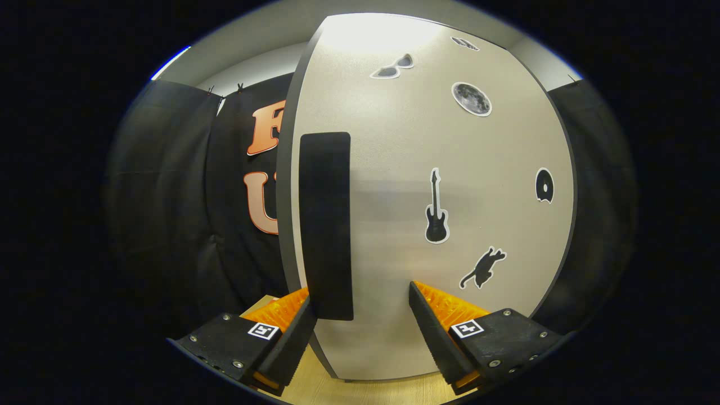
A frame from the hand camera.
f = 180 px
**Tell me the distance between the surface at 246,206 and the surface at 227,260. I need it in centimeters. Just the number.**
39.1

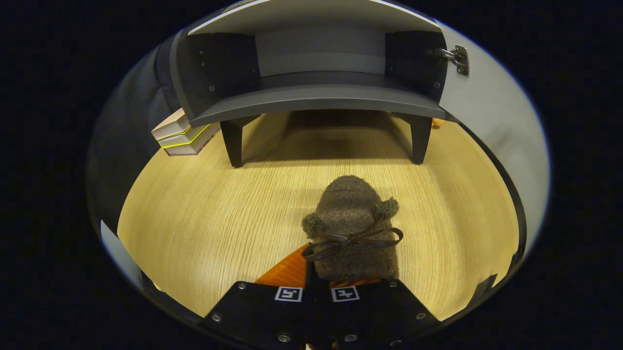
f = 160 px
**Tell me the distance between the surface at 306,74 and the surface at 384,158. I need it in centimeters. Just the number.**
26.1

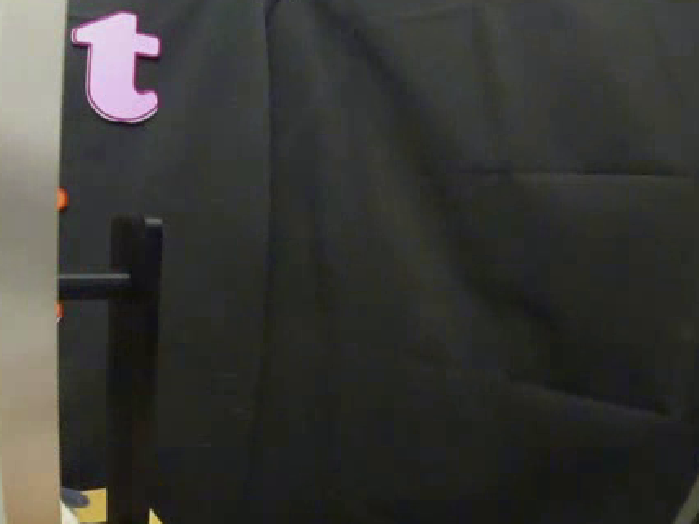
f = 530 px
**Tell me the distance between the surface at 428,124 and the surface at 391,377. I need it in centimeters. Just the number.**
52.5

